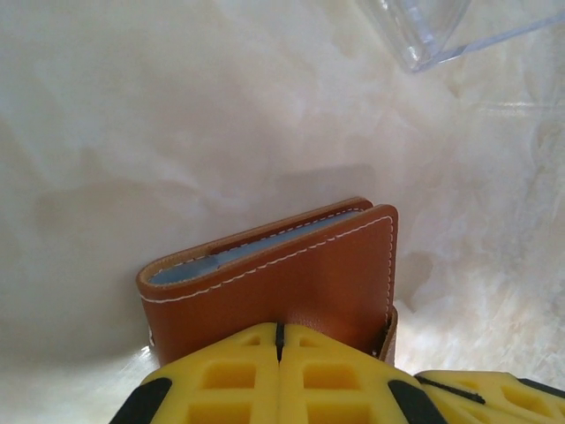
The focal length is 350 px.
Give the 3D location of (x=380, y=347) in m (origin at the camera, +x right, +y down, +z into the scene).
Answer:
(0.036, 0.046, 0.120)

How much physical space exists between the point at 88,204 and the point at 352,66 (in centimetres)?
7.8

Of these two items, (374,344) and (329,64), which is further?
(374,344)

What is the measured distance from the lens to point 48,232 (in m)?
0.071

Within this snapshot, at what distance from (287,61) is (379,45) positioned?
3.3cm

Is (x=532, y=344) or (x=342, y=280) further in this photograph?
(x=532, y=344)

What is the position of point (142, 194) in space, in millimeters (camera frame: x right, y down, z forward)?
(-30, -5, 79)

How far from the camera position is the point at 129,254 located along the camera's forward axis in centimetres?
8.1

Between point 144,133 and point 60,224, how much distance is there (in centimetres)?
2.6

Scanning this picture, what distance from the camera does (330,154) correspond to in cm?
10.5

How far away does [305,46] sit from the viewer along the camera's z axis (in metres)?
0.090

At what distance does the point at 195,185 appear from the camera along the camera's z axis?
0.279 ft

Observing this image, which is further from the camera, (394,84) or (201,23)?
(394,84)

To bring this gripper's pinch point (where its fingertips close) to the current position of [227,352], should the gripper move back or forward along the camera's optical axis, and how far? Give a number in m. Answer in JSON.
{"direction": "back", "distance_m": 0.020}

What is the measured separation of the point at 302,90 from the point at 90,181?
5.7 cm

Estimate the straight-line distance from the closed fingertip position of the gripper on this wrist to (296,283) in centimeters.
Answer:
1.8

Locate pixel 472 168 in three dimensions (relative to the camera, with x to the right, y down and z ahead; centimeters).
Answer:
(8.5, -2.0, 15.0)

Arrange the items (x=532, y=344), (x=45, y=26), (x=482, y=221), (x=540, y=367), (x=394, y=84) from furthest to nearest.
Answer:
(x=540, y=367), (x=532, y=344), (x=482, y=221), (x=394, y=84), (x=45, y=26)

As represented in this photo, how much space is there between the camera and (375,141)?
0.114 metres

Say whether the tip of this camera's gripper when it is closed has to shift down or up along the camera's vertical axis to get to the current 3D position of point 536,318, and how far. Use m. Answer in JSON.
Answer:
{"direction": "down", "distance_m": 0.045}

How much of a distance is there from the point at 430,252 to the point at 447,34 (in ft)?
0.282

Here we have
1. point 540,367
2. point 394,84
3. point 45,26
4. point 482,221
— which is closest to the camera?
point 45,26

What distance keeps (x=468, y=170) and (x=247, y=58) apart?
11.3cm

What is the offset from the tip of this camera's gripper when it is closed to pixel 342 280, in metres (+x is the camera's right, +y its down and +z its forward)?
(0.018, -0.016, 0.005)

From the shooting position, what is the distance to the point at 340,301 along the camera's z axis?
0.101 metres

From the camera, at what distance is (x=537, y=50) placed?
0.150 metres

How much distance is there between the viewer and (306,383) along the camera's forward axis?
0.070m
